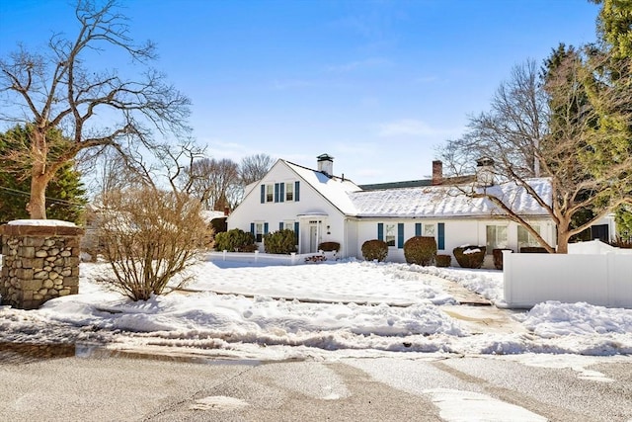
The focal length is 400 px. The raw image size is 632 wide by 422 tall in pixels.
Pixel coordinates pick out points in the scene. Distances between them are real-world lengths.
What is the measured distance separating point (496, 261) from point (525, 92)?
8.69 m

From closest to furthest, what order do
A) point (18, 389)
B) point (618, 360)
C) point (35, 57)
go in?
point (18, 389), point (618, 360), point (35, 57)

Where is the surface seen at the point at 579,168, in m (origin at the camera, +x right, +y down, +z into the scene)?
(9.17, -1.48, 13.99)

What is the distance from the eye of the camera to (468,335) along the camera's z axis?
22.4ft

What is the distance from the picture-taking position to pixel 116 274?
8445mm

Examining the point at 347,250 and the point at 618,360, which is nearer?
the point at 618,360

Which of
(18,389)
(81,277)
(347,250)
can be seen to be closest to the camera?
(18,389)

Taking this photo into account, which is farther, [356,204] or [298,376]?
[356,204]

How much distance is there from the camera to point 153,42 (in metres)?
16.6

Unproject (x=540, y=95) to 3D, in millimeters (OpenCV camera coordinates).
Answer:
(7890, -4058, 14109)

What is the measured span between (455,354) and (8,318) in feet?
26.9

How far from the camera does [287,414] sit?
12.2ft

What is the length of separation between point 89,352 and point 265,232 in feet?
68.2

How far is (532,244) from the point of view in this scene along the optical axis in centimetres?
1970

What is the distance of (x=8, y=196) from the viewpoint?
23922 millimetres

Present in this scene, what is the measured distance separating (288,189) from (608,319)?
20527 millimetres

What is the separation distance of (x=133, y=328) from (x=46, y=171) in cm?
1214

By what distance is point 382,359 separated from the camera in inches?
223

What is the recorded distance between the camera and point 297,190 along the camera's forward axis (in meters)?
25.8

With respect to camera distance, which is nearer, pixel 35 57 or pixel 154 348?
pixel 154 348

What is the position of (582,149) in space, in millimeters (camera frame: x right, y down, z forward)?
(8493, -1954, 12820)

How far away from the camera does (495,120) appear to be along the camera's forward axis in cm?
1390

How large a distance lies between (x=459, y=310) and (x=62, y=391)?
24.8 ft
